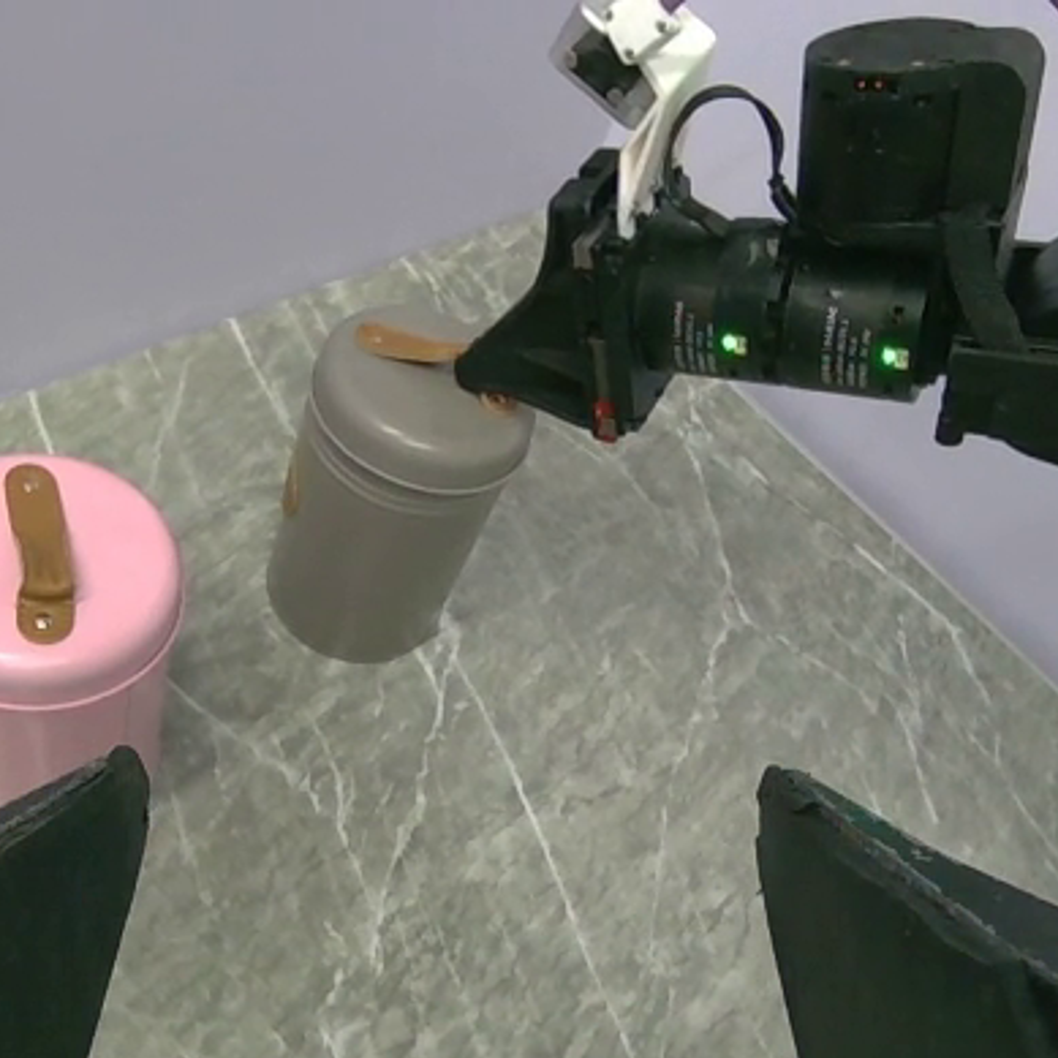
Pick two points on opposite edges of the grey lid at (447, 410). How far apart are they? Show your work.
Physical span ~ 10.2 cm
Opposite edges: (322, 354), (526, 445)
Span in pixels = sqrt((526 - 322)**2 + (445 - 354)**2) = 223 px
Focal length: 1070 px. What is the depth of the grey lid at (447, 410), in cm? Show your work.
Distance from the camera = focal length * physical span / span in pixels = 1070 * 10.2 / 223 = 48.9 cm
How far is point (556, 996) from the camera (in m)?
0.547
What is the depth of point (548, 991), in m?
0.546
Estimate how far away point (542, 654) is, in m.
0.661
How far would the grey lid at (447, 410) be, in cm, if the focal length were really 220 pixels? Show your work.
Distance from the camera = focal length * physical span / span in pixels = 220 * 10.2 / 223 = 10.1 cm
